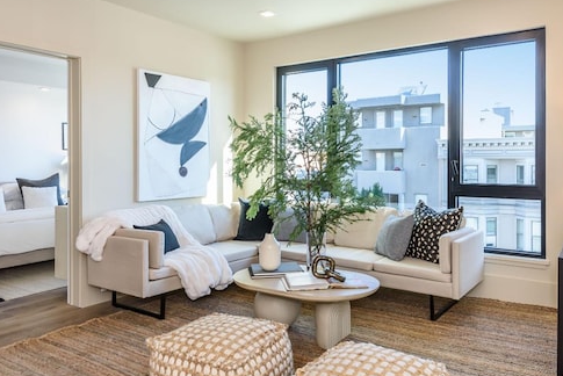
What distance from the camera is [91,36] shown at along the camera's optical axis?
13.2 feet

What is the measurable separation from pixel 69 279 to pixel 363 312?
2.53 m

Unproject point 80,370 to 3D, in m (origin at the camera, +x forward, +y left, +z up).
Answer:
(2.72, 1.16, -1.06)

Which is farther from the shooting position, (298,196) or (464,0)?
(464,0)

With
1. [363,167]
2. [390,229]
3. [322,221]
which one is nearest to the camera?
[322,221]

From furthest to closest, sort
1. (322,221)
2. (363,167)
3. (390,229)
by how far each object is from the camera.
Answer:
(363,167), (390,229), (322,221)

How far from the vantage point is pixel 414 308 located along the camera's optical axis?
3.90m

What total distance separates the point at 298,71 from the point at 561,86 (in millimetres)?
2654

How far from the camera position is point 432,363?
202 cm

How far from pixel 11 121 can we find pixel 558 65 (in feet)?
23.1

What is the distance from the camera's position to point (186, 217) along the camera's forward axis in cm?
452

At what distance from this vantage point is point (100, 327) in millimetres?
3456

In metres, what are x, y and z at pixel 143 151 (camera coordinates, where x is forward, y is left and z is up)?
(4.45, 1.30, 0.34)

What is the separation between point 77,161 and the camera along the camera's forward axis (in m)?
3.99

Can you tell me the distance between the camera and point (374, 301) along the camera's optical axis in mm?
4123

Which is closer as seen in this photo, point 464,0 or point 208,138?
point 464,0

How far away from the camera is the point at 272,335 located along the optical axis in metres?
2.33

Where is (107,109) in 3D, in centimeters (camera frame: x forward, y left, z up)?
(417, 154, 69)

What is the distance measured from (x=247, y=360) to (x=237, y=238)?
2778mm

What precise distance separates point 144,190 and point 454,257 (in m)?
2.80

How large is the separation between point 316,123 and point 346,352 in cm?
170

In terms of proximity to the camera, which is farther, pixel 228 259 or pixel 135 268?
pixel 228 259

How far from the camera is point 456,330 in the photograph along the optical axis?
339 centimetres
